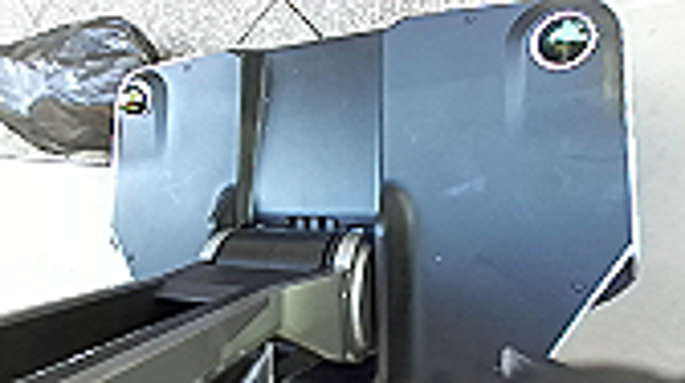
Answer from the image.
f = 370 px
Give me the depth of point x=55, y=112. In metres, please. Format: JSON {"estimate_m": 0.710}
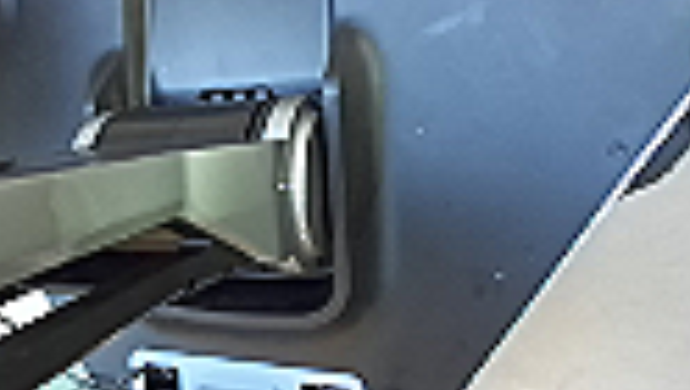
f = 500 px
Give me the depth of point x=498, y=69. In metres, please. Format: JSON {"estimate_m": 0.354}
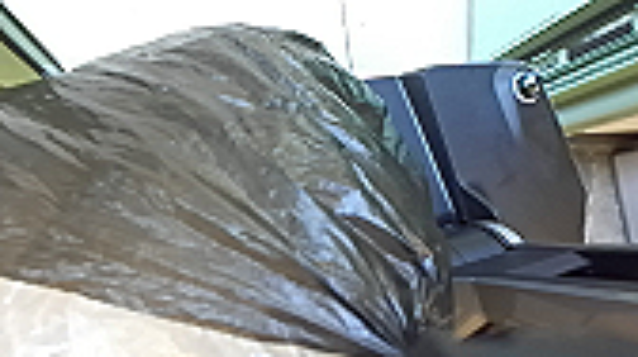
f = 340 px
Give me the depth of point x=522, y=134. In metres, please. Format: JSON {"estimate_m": 0.542}
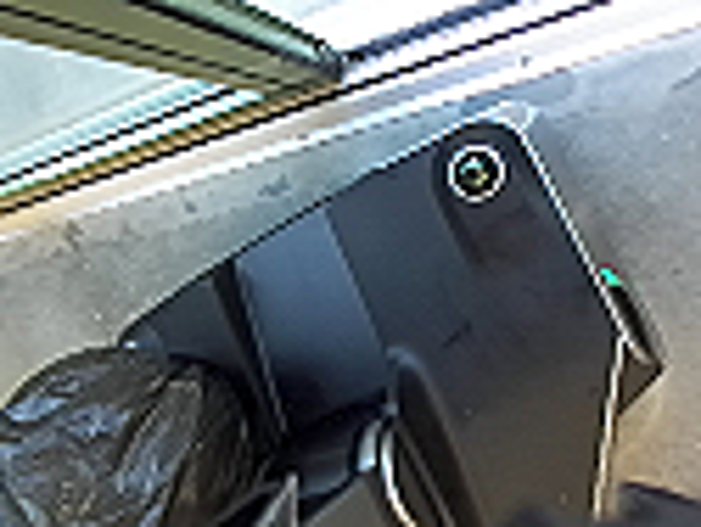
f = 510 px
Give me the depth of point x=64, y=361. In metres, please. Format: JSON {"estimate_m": 0.519}
